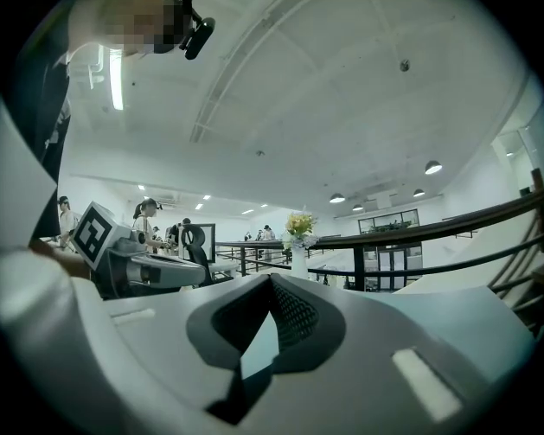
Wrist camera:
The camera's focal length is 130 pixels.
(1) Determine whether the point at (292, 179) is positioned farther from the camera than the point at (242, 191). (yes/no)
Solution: yes
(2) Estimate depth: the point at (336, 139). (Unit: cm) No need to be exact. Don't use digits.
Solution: two hundred ninety-five centimetres
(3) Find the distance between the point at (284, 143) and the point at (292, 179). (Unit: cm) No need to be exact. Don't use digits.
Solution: one hundred fifty centimetres
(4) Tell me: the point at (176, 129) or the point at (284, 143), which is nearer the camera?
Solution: the point at (176, 129)
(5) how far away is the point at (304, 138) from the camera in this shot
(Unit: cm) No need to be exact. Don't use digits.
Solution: three hundred three centimetres
